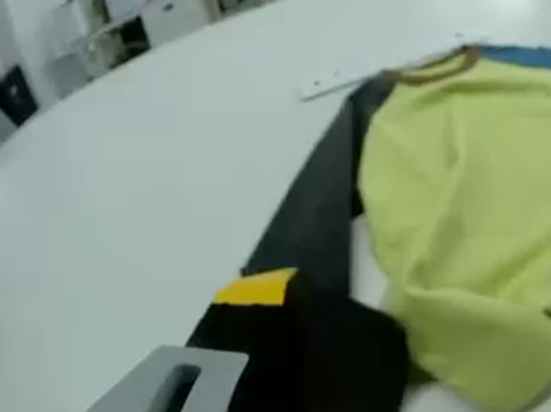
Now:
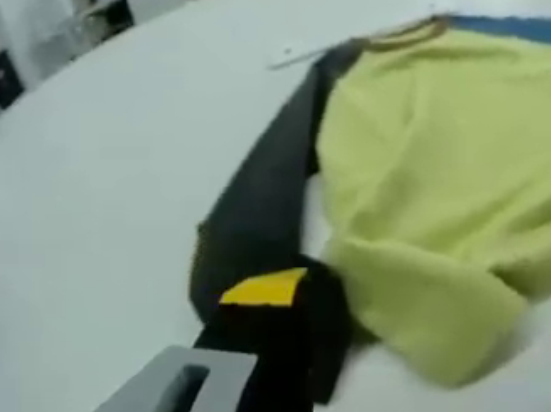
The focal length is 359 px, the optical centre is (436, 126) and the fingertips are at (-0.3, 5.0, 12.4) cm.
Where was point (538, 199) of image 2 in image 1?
out of view
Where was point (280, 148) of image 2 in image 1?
[321, 187]
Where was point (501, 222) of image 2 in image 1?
[548, 263]
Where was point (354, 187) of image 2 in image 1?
[402, 231]
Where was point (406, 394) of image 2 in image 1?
out of view
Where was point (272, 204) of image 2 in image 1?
[317, 245]
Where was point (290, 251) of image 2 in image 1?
[341, 294]
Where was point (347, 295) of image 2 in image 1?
[409, 343]
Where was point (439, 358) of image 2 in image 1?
[492, 394]
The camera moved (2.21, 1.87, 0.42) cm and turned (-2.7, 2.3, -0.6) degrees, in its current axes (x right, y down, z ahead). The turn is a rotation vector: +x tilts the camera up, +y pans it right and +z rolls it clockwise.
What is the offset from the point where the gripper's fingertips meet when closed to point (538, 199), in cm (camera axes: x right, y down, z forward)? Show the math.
Same point in image 1: out of view, so can't triangulate
Depth by eye: about 23.4 cm
Right of the camera: about 6.9 cm
Down from the camera: about 5.0 cm
From the fingertips = (right, down, depth) - fingertips = (6.9, 5.0, 23.4) - (-0.3, 5.0, 12.4) = (7.2, 0.0, 11.0) cm
Would the fingertips close on that exact spot? no
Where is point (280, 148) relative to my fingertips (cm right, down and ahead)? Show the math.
Same point in image 1: (321, 187)
Lens distortion: too large to triangulate
Depth by eye: about 28.5 cm
Right of the camera: about -13.3 cm
Down from the camera: about 1.9 cm
From the fingertips = (right, down, depth) - fingertips = (-13.3, 1.9, 28.5) - (-0.3, 5.0, 12.4) = (-13.0, -3.1, 16.1) cm
Would the fingertips close on that exact spot? no
